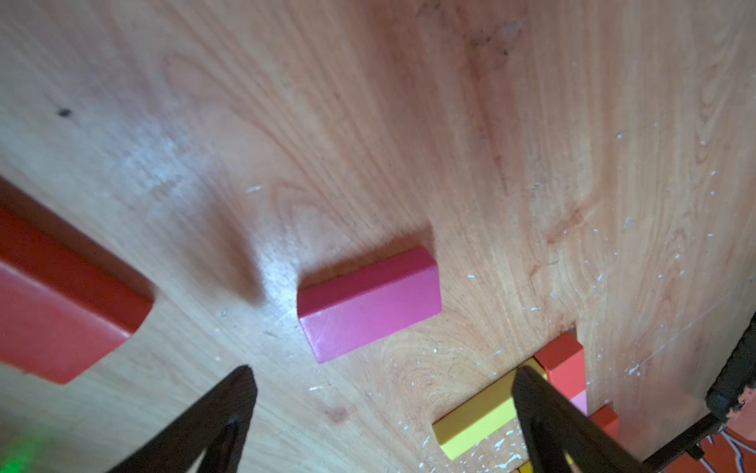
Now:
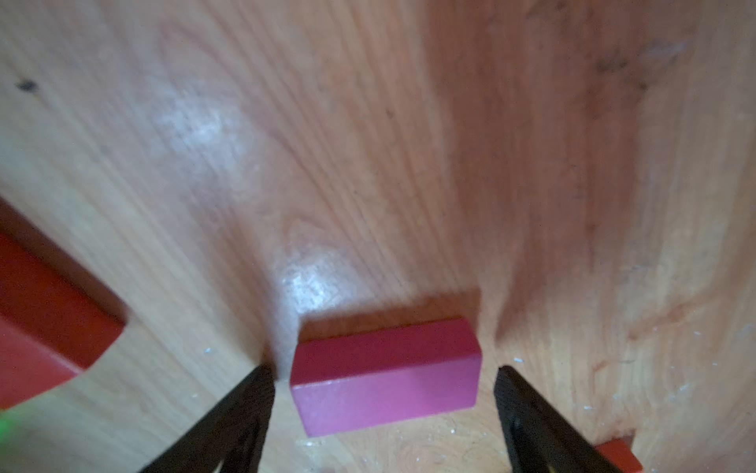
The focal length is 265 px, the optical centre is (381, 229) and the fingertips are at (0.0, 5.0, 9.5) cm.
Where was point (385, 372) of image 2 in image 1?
[368, 292]
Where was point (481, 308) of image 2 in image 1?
[434, 236]
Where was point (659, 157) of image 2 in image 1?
[530, 100]
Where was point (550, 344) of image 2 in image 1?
[492, 258]
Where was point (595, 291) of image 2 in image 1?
[514, 208]
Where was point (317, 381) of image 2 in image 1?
[318, 310]
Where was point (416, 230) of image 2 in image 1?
[372, 181]
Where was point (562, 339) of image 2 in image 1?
[500, 252]
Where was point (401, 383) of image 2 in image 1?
[382, 300]
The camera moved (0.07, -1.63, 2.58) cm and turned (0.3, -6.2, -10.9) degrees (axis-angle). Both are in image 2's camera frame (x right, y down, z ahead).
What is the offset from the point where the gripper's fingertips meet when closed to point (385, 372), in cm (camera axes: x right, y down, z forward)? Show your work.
Match in image 1: (368, 292)
Lens distortion: small
Corrected for the turn = (368, 292) rotated by (-0.3, 6.2, 10.9) degrees = (385, 292)
Shift in y = 292 - 372 = -80 px
Pixels from centre = 292 - 229 = 63 px
Depth = (focal length * move down - pixels from centre * move ahead) / shift = (265 * (-1.63) - 63 * 2.58) / (-80) = (-431.95 - 162.54) / (-80) = -594.49 / (-80) = 7.4 cm
Right of the camera: about 0.1 cm
Down from the camera: about 3.8 cm
From the fingertips = (right, down, depth) - fingertips = (0.1, 3.8, 7.4) - (0.0, 5.0, 9.5) = (0.1, -1.2, -2.1) cm
Between the fingers? no
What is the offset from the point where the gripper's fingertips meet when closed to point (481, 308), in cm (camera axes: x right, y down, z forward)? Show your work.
Match in image 1: (434, 236)
Lens distortion: small, but non-square pixels can throw off triangulation
Estimated depth: about 9.3 cm
Right of the camera: about 3.5 cm
Down from the camera: about 2.6 cm
From the fingertips = (right, down, depth) - fingertips = (3.5, 2.6, 9.3) - (0.0, 5.0, 9.5) = (3.5, -2.4, -0.2) cm
Between the fingers? no
